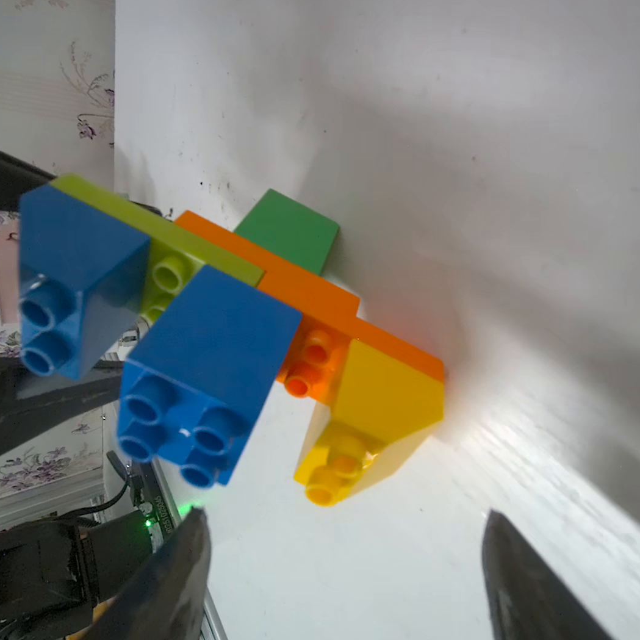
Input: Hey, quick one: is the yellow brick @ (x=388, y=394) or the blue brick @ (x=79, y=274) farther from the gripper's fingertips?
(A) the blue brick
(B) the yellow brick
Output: A
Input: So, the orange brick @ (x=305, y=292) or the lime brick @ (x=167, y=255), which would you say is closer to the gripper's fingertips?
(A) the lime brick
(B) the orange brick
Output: B
